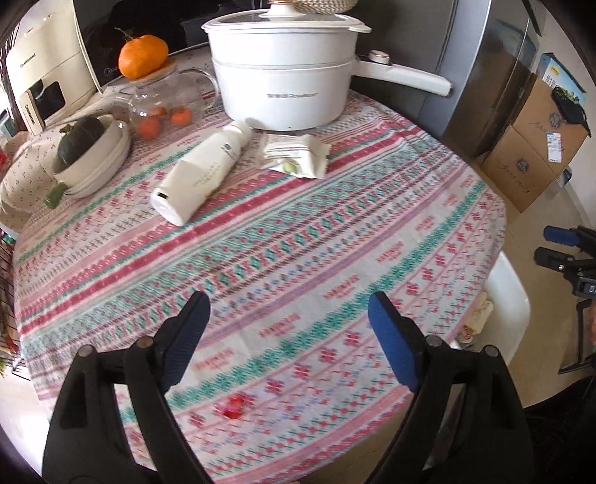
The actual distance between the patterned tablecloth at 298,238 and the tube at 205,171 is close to 13.6 cm.
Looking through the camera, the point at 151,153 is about 31.2 cm away.
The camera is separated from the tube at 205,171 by 25.4 cm.
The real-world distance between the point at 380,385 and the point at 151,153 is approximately 44.1 cm.
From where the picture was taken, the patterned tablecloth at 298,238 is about 24.5 cm away.
